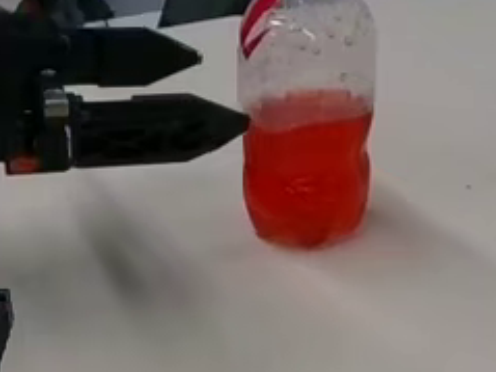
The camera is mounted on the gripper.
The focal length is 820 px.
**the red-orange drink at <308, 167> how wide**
6 centimeters

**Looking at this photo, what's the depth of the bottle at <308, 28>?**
37 centimeters

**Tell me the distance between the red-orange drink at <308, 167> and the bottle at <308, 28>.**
7 centimeters

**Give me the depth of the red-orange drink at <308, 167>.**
40 centimeters

